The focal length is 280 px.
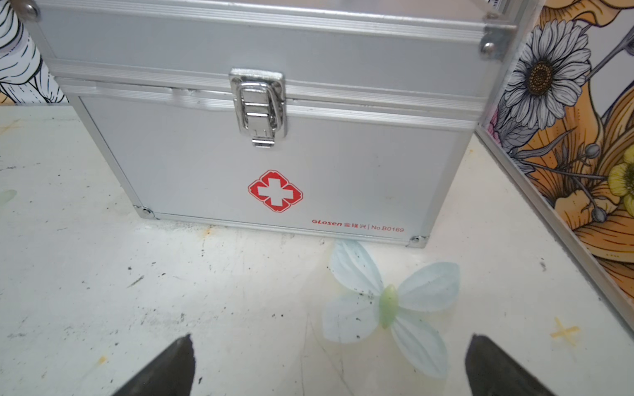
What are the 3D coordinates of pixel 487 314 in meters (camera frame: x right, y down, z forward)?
(0.124, 0.079, 0.197)

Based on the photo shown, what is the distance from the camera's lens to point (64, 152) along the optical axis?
0.323 metres

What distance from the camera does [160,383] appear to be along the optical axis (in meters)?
0.077

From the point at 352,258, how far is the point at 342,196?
0.177 ft

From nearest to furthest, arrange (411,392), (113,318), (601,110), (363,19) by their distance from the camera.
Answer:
(363,19), (411,392), (113,318), (601,110)

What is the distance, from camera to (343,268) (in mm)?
222

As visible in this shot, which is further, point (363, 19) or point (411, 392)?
point (411, 392)

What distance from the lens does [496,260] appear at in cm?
22.7

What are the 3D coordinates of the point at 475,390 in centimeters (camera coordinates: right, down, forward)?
(5.0, 5.6, 8.5)

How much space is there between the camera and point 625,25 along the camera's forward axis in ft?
0.814

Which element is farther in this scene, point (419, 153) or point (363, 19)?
point (419, 153)

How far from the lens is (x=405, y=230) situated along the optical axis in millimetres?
221

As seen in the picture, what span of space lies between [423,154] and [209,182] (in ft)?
0.506

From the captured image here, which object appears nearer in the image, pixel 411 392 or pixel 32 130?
pixel 411 392

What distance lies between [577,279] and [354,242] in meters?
0.183

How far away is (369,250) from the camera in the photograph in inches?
9.21

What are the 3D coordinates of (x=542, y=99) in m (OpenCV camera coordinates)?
(0.295, -0.120, 0.346)

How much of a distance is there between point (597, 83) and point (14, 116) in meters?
0.693

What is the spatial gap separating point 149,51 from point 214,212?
119mm

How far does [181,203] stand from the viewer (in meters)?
0.235

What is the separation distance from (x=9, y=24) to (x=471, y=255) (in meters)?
0.586

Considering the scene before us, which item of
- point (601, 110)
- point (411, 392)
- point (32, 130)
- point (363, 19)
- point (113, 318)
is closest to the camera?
point (363, 19)

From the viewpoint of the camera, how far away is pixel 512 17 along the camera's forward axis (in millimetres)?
357
